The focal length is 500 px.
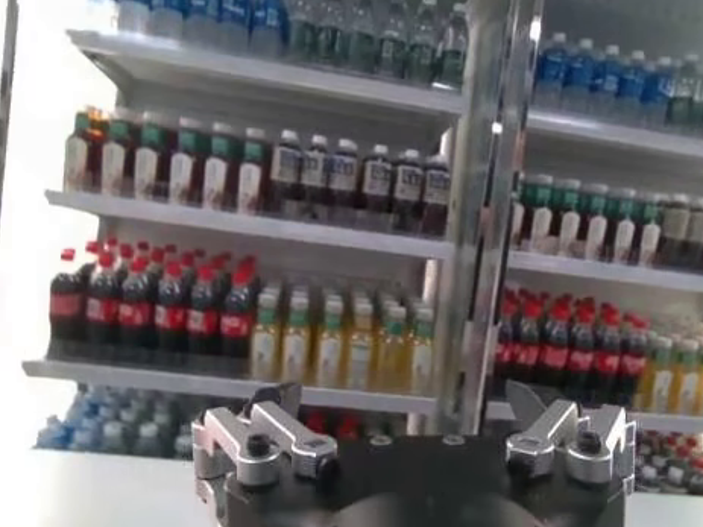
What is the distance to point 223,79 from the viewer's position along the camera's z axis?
1200 mm

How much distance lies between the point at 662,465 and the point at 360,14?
53.03 inches

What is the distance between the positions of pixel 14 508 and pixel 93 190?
0.79m

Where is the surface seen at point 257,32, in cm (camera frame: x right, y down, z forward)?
(-21.1, -51.9, 114.3)

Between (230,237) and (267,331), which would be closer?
(267,331)

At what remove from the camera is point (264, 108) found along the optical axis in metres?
1.38

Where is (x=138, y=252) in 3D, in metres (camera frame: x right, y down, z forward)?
(-0.510, -0.025, 1.230)

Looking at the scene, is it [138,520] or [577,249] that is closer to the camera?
[138,520]

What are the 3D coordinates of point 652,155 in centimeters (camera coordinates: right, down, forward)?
(81.4, -29.2, 131.1)

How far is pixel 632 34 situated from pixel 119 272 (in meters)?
1.60

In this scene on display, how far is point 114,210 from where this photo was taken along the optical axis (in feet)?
3.54

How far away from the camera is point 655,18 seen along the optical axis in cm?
148.1

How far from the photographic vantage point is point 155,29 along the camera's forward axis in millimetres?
1132

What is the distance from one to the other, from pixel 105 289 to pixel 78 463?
59.2 centimetres

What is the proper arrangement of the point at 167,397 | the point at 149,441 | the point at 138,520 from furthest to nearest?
the point at 167,397
the point at 149,441
the point at 138,520

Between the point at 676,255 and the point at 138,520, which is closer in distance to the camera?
the point at 138,520

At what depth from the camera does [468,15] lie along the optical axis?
1.23 metres

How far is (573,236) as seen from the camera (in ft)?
3.92

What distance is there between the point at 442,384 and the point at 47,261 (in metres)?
1.24

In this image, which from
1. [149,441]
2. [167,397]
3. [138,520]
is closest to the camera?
[138,520]

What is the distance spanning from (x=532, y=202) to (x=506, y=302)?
0.25 metres

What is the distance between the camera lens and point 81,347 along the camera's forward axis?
1090 mm

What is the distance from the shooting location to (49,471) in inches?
20.81
